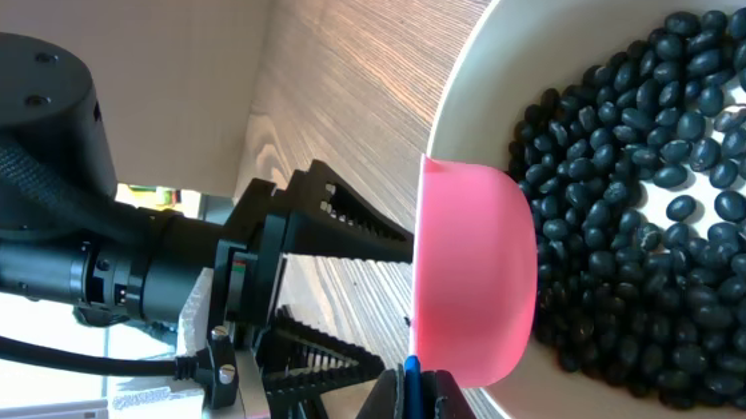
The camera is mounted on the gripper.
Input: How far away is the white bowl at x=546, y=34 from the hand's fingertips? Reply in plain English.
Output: 14.1 centimetres.
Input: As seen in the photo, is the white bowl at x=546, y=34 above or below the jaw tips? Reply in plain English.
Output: In the photo, the white bowl at x=546, y=34 is above the jaw tips.
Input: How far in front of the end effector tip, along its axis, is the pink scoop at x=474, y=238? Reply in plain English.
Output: The pink scoop at x=474, y=238 is 4.0 centimetres ahead.
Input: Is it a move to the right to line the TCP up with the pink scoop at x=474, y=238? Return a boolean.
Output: True
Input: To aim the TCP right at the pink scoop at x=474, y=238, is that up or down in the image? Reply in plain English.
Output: In the picture, up.
